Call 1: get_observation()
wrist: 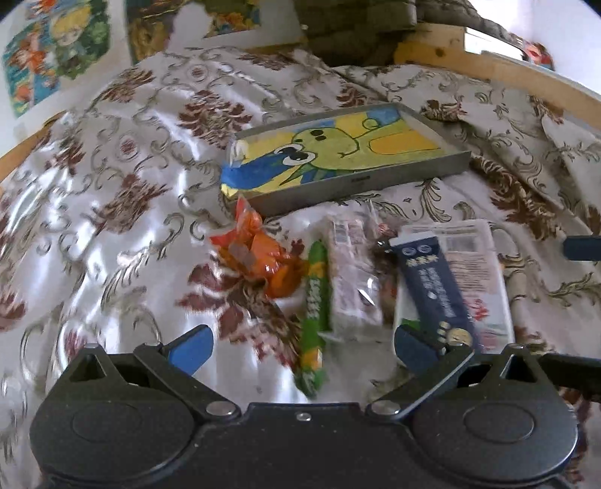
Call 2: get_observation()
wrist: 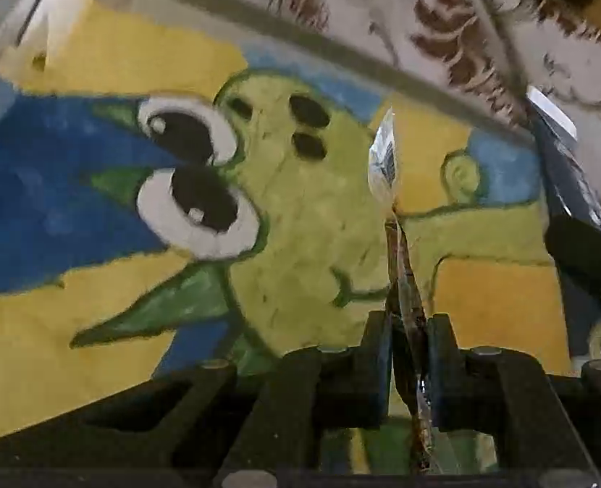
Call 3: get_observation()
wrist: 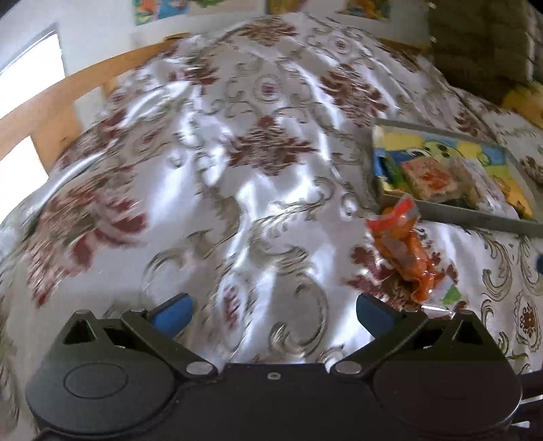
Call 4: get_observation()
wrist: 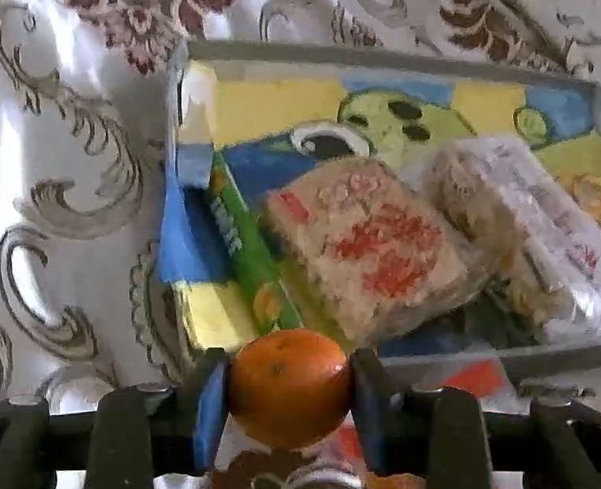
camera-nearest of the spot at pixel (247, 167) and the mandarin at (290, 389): The mandarin at (290, 389)
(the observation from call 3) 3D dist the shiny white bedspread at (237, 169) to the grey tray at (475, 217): 334 mm
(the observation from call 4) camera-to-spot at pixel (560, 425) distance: 85 mm
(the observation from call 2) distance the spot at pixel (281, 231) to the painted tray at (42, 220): 104 mm
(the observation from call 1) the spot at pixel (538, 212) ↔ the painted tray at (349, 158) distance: 289 mm
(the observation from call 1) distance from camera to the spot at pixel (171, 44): 724 mm
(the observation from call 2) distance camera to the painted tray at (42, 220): 187 mm
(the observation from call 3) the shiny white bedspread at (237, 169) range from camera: 316 mm
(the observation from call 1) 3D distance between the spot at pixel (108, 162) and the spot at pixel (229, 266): 405 mm
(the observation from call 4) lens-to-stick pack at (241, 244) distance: 267 mm
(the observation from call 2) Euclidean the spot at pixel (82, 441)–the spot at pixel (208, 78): 222 mm
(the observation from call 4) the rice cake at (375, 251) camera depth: 261 mm
